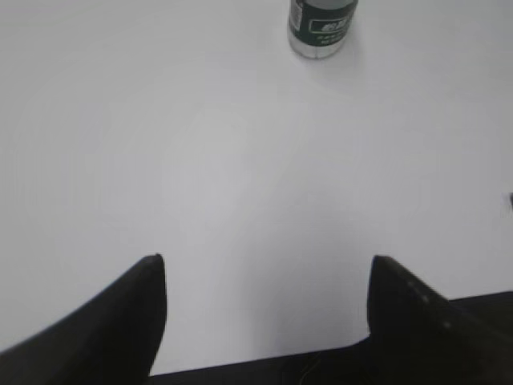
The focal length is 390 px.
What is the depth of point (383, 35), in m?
0.40
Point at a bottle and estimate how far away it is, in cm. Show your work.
Pixel: (319, 23)
Endpoints: (288, 29), (348, 29)
Size in the image = 348 - 288 = 60 px
Actual size: about 5.5 cm
Distance from the camera = focal length * actual size / size in the image = 390 * 5.5 / 60 = 35.8 cm
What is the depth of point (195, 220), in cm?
35.4
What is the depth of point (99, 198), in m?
0.36
